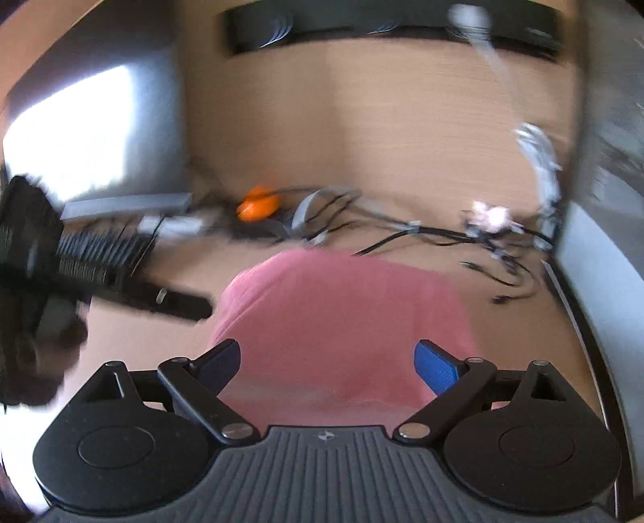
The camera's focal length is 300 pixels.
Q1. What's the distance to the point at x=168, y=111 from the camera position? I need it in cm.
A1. about 32.5 cm

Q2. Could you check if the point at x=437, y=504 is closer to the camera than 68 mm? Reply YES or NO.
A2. YES

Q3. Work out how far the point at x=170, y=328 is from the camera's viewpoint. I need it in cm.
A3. about 30.8 cm

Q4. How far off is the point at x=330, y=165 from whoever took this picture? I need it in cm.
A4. about 44.2 cm

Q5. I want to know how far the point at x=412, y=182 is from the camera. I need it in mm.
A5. about 418 mm

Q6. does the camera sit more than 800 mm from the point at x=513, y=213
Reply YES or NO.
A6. NO

